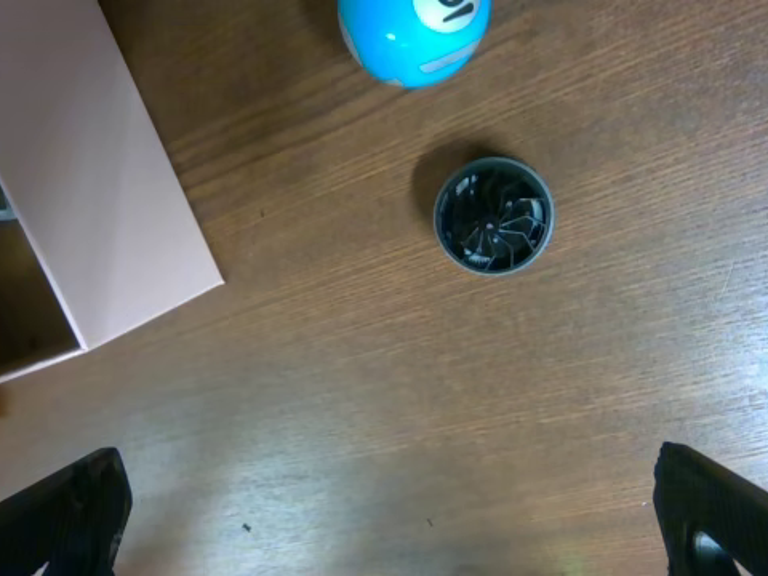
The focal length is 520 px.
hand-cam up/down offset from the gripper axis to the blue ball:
Up by 7.5 cm.
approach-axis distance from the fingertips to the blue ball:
14.1 cm.
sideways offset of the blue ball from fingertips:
Right by 1.2 cm.
